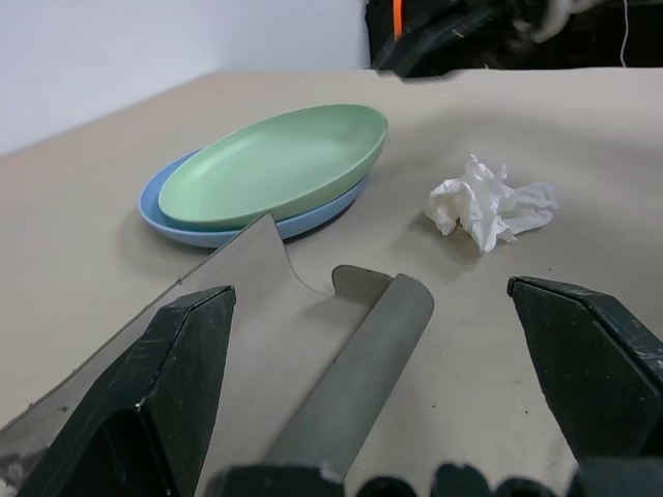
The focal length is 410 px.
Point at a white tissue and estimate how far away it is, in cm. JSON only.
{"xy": [493, 211], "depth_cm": 24.1}
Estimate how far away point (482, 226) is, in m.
0.239
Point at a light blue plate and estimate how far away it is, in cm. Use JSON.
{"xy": [303, 223], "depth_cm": 26.8}
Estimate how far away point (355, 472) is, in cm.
14.8
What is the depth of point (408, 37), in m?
0.255
